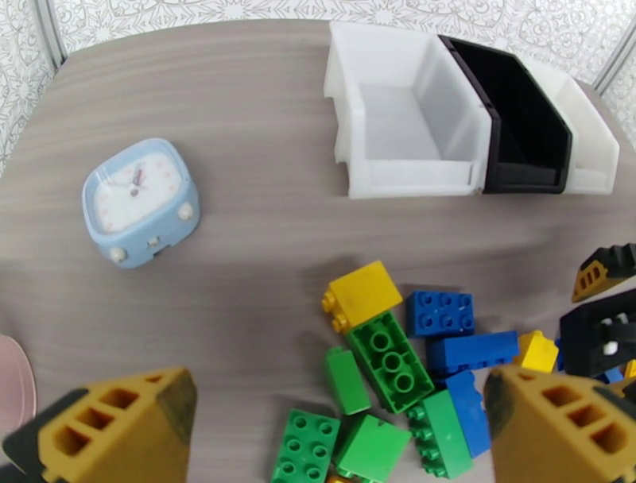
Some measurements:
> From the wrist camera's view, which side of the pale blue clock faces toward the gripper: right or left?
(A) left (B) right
(B)
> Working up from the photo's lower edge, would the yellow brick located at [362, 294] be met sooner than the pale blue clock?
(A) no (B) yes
(B)
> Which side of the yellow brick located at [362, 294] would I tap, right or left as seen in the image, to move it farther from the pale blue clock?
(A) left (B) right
(A)
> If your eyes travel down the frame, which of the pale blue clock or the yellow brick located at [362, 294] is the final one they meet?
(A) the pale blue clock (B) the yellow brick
(B)
